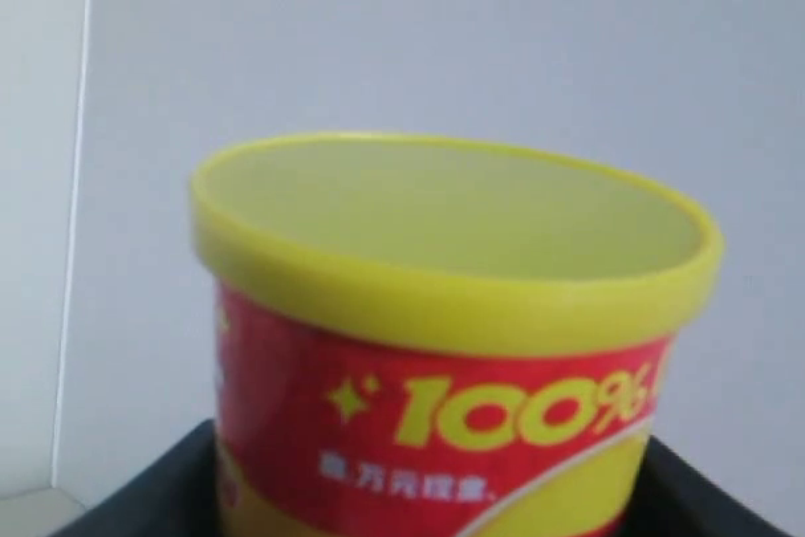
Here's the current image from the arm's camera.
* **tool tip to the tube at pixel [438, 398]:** 54 mm.
